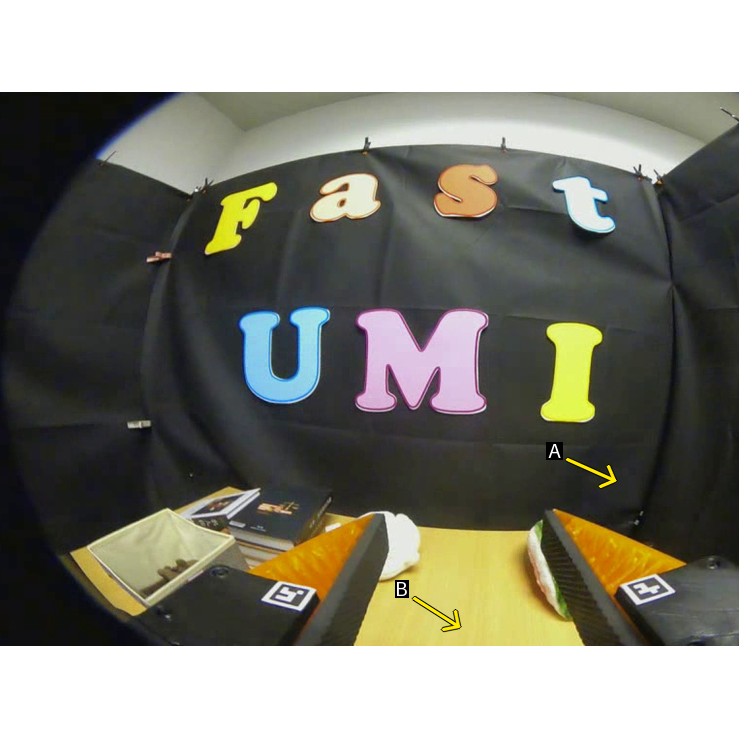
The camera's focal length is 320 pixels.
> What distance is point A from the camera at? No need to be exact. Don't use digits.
sixty-six centimetres
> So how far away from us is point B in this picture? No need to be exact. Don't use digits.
thirty-two centimetres
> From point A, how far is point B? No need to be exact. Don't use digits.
sixty-eight centimetres
